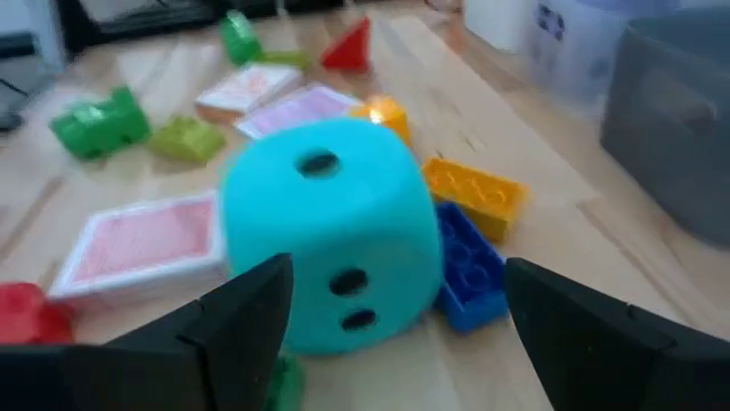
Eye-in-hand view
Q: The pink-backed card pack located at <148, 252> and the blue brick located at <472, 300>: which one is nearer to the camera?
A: The blue brick
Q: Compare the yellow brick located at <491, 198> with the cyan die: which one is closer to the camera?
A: The cyan die
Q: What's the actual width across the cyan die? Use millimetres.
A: About 75 mm
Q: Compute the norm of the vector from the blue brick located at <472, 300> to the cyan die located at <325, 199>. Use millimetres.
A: About 85 mm
